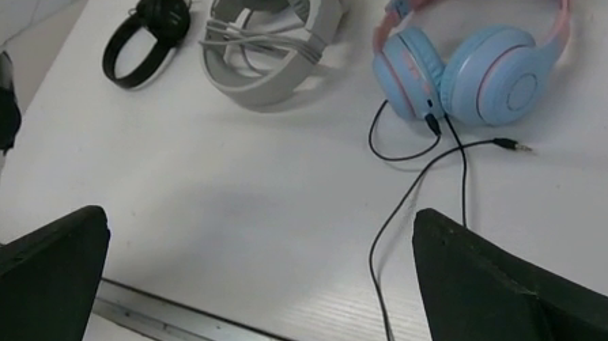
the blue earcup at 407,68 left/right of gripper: Right
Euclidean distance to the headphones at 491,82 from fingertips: 32.9 cm
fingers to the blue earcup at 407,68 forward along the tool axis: 27.1 cm
